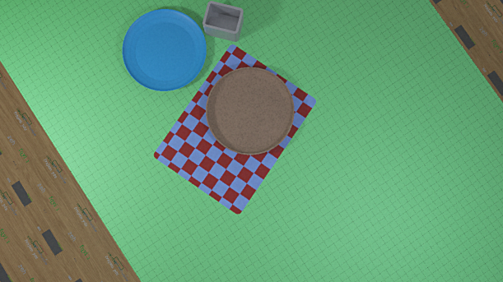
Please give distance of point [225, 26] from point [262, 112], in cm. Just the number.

24.7

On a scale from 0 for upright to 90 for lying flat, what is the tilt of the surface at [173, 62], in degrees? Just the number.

90

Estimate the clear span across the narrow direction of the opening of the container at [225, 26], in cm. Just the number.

5.6

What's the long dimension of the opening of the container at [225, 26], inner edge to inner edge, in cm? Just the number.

8.0

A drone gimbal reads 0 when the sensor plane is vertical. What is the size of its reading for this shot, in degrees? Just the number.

83

